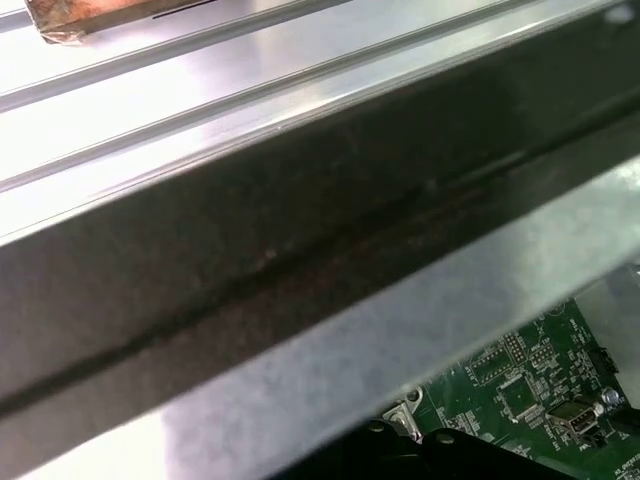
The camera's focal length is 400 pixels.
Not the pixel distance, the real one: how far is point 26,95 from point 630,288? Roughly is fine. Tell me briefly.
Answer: About 0.33 metres apart.
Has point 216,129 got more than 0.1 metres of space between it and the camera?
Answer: Yes
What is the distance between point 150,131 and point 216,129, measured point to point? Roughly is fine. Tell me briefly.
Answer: Somewhere around 0.03 metres.
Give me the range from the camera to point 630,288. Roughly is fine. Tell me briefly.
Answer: 0.22 metres or so.
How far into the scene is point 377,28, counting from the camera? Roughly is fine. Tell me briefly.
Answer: About 0.23 metres.
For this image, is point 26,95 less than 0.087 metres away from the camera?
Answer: No
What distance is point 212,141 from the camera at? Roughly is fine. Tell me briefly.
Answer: 0.20 metres from the camera.
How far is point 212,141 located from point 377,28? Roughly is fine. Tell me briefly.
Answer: It's about 0.12 metres.
